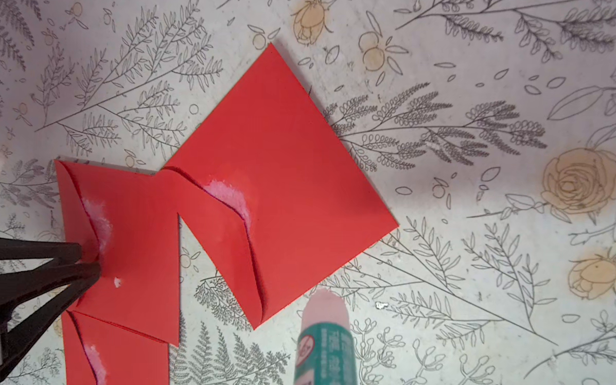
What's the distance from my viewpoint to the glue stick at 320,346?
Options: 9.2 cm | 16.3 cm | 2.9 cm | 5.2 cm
9.2 cm
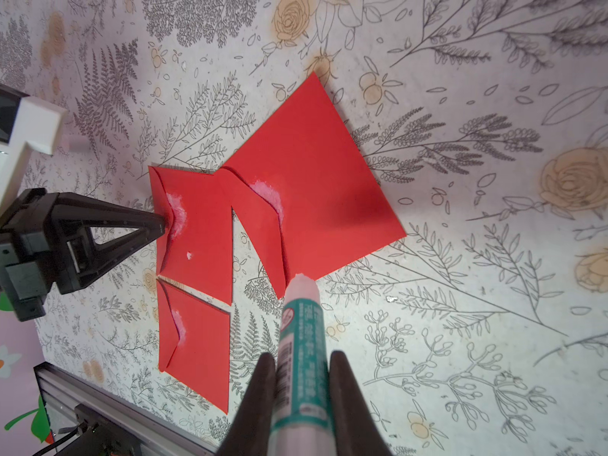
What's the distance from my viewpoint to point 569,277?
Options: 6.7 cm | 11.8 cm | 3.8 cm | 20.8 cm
11.8 cm
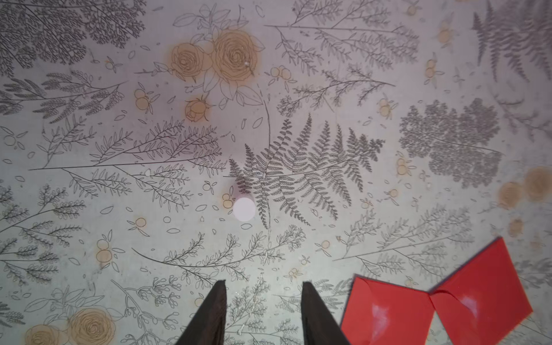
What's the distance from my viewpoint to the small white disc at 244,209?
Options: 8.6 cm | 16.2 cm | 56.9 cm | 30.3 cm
16.2 cm
